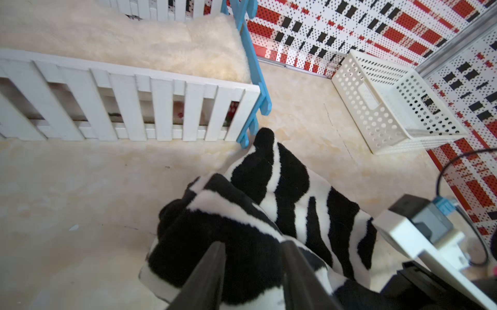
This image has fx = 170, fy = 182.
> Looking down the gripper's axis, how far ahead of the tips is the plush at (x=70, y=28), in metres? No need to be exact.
0.15 m.
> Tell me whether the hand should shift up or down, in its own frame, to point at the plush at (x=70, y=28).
Up.
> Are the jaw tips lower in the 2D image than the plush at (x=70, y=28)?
Yes.
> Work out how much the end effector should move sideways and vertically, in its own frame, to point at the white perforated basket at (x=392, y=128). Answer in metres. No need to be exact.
Right 0.30 m and down 0.03 m.
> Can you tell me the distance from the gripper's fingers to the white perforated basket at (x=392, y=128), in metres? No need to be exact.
0.42 m.
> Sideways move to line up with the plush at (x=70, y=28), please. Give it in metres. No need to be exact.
Left 0.19 m.
